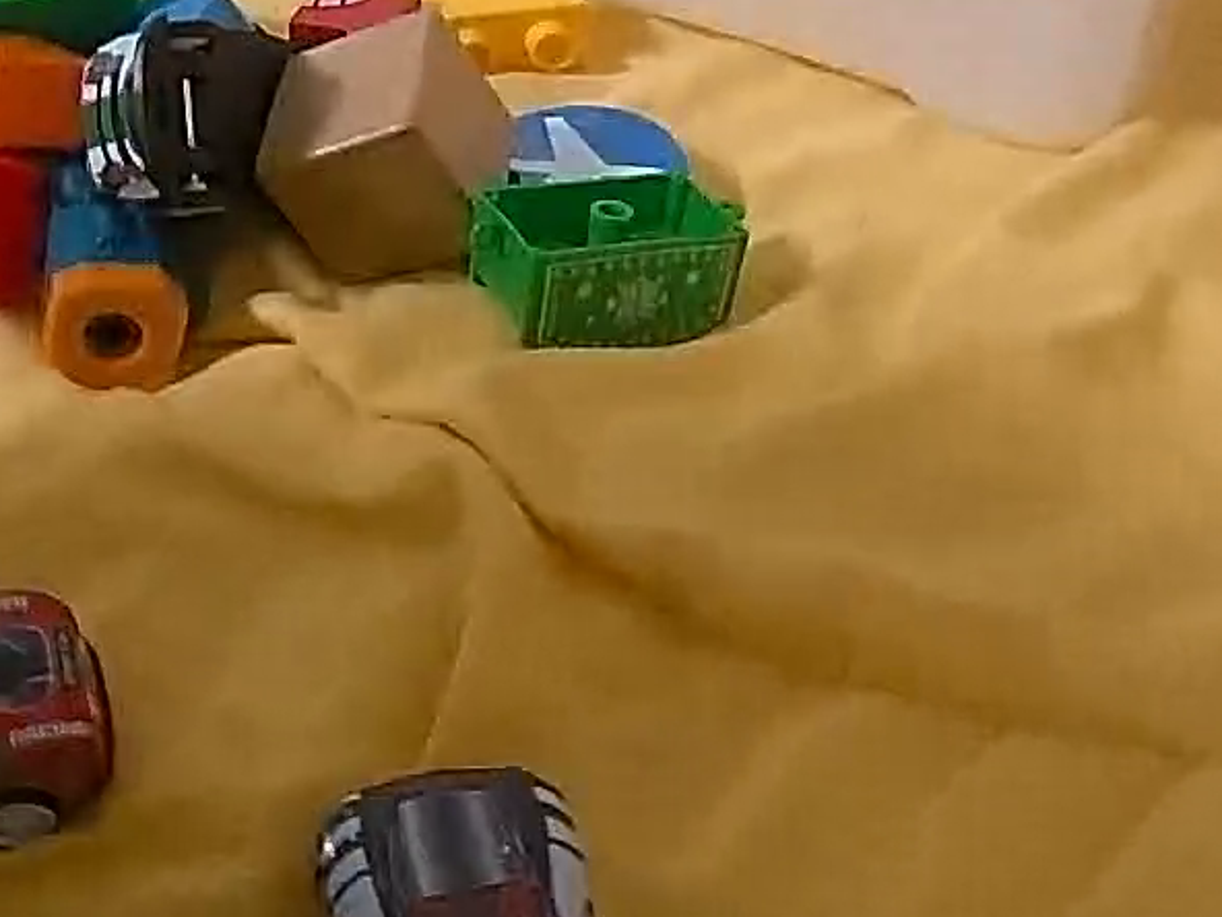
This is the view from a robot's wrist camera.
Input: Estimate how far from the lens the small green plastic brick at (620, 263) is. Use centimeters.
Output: about 21.2 centimeters
